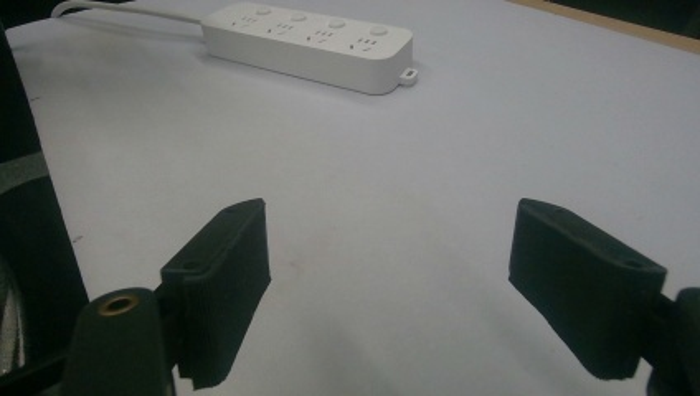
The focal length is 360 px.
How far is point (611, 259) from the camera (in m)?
0.07
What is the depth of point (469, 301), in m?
0.16
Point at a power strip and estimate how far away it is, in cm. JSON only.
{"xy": [344, 53], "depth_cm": 27.6}
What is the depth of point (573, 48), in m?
0.34
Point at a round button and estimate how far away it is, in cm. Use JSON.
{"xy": [377, 30], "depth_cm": 30.0}
